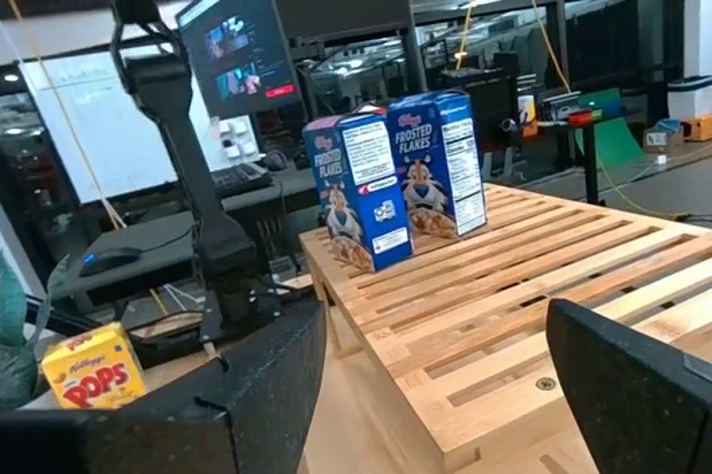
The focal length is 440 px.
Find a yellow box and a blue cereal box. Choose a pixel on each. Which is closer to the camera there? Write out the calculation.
Yellow box: at (92, 369), depth ≈ 46.1 cm
Blue cereal box: at (348, 149), depth ≈ 34.1 cm
Comparison: 34.1 < 46.1
Answer: blue cereal box
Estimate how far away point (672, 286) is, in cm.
24.9
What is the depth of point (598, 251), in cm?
32.4
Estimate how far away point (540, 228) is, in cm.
38.5
